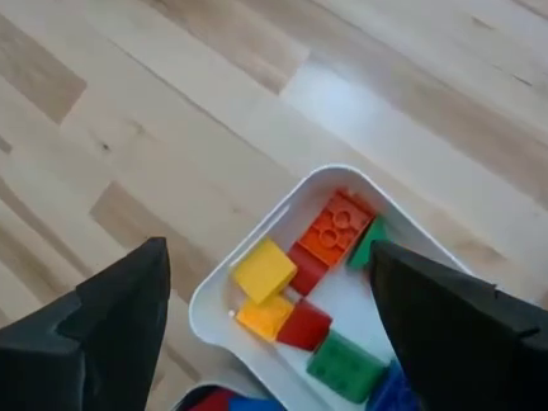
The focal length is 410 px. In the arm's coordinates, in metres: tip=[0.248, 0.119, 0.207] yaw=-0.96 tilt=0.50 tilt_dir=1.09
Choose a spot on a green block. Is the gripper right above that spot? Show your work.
Green block: pixel (343, 365)
Going straight down, the gripper lands at: (317, 233)
Gap right in the image: about 0.016 m
Gap up in the image: about -0.093 m
Image right, in the arm's axes = (cos(yaw), sin(yaw)) = (cos(-0.96), sin(-0.96)) = (0.574, -0.819)
Image up, in the arm's axes = (-sin(yaw), cos(yaw)) = (0.819, 0.574)
Move = gap right * image right + gap up * image up = 0.016 * (0.574, -0.819) + (-0.093) * (0.819, 0.574) = (-0.067, -0.066) m
Target = tip + move = (0.248, 0.119) + (-0.067, -0.066) = (0.181, 0.053) m
Length of the move = sqrt((-0.067)^2 + (-0.066)^2) = 0.094 m
Lined up (within 0.02 m)? 0.094 >= 0.02, so no
